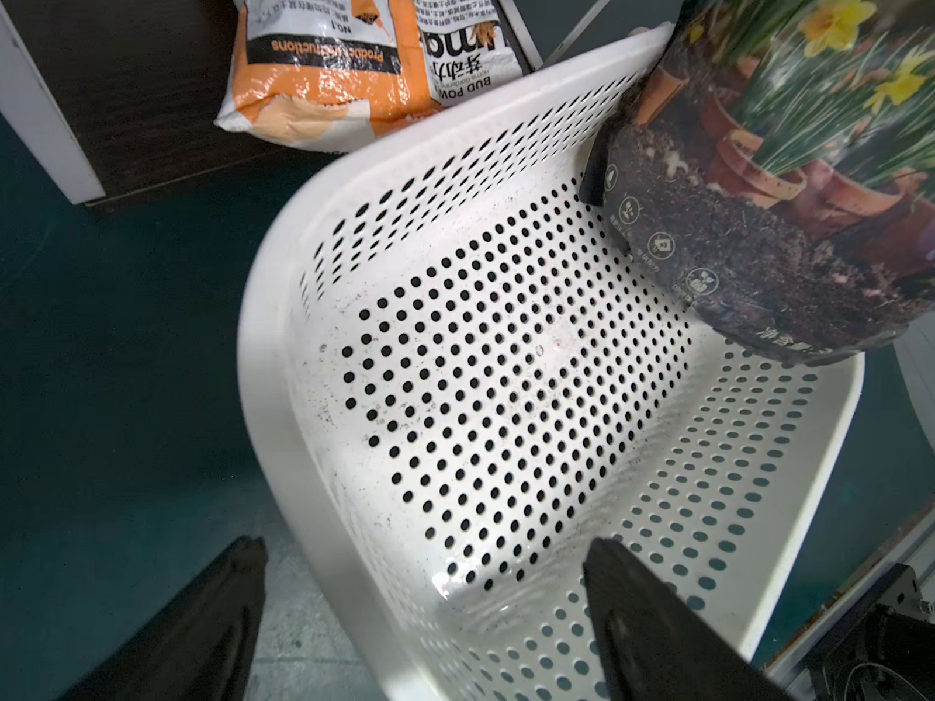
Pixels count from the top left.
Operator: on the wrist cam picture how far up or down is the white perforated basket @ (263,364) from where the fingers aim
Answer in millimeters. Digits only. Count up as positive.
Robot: 35
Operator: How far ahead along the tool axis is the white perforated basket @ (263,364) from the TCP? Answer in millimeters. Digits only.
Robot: 29
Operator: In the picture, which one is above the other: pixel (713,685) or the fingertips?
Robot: the fingertips
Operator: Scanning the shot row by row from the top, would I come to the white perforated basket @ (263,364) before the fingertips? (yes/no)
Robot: yes
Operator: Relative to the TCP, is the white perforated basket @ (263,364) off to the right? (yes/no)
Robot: no
